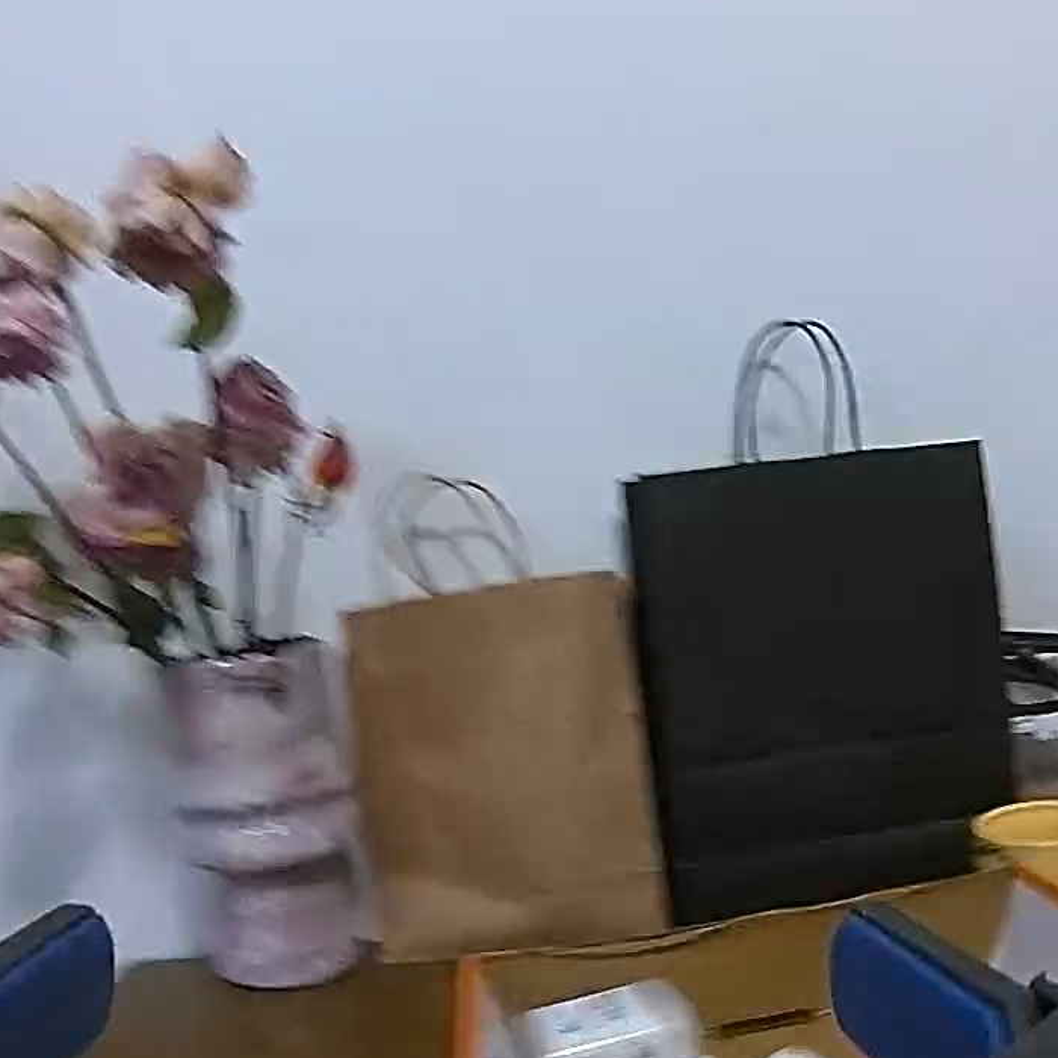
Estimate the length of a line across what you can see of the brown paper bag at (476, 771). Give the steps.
True size ≈ 21.3 cm
Opposite edges: (359, 787), (645, 749)
Apparent size = √((645 - 359)² + (787 - 749)²) = 289 px
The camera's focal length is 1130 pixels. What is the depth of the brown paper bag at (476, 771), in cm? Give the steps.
Distance from the camera = focal length · true size / apparent size = 1130 · 21.3 / 289 = 83.3 cm
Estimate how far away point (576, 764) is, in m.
0.79
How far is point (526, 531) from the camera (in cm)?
85.4
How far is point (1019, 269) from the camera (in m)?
0.82
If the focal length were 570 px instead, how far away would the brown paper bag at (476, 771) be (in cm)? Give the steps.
Distance from the camera = focal length · true size / apparent size = 570 · 21.3 / 289 = 42.0 cm
